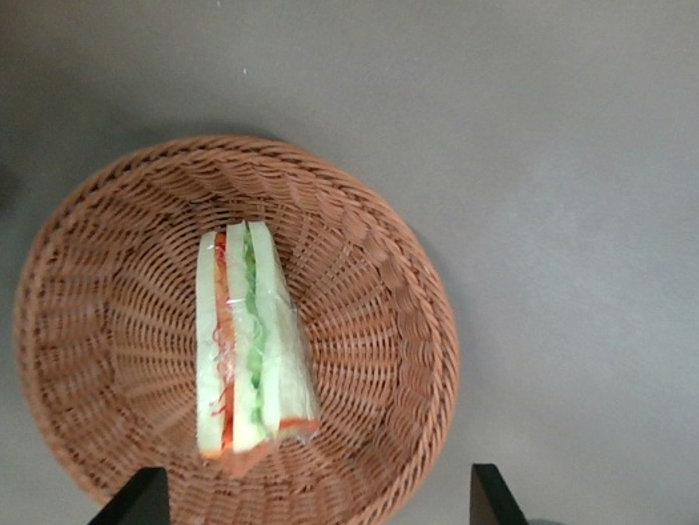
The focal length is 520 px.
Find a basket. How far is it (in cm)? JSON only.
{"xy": [103, 320], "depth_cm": 37.4}
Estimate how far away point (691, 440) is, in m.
0.392
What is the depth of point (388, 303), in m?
0.362
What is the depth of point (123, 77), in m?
0.348
